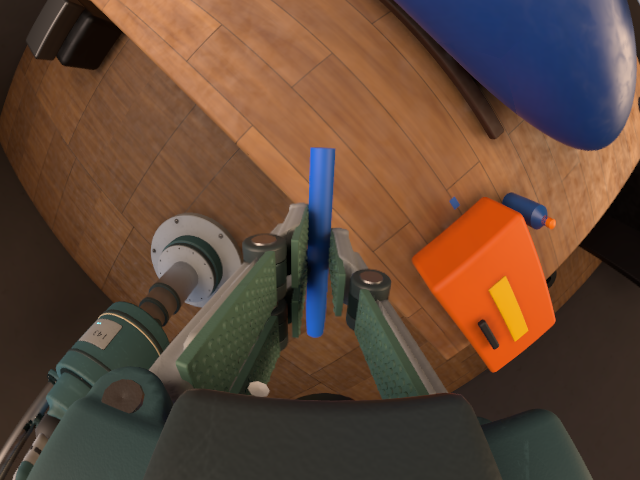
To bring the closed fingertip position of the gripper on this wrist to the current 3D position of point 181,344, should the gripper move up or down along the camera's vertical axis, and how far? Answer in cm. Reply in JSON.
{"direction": "down", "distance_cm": 1.8}

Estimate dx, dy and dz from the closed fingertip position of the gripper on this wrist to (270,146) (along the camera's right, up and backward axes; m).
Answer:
(-0.091, 0.184, -0.295)

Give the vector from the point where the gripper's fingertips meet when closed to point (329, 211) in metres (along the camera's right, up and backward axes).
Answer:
(0.007, 0.030, 0.001)

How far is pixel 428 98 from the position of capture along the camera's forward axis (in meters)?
0.430

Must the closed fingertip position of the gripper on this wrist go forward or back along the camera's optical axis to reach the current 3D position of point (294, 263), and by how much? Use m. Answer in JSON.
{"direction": "back", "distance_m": 0.049}

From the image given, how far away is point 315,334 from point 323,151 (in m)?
0.143

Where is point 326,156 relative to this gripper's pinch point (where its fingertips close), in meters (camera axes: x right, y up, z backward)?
(0.005, 0.062, 0.016)

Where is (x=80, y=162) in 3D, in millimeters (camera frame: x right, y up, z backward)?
(-1469, 475, -1131)

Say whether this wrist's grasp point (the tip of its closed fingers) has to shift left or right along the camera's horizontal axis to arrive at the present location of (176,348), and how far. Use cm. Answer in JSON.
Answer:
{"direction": "left", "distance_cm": 3.8}

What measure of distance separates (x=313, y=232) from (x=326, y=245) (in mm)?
13

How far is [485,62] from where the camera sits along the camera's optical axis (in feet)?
0.888

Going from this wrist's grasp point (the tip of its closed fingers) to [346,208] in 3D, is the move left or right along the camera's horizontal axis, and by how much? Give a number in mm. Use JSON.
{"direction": "right", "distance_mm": 52}

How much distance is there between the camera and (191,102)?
1.055 meters

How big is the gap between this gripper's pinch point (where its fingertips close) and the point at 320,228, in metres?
0.019

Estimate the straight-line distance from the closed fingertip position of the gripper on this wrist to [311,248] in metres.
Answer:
0.011

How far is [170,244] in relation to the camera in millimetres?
1200

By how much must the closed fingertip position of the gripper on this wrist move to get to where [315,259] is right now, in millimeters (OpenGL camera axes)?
(-2, -2, -10)

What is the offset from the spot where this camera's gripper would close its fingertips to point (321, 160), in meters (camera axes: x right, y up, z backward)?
(0.002, 0.060, 0.016)

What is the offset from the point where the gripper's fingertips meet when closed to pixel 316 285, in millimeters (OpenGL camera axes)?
(-1, -22, -17)
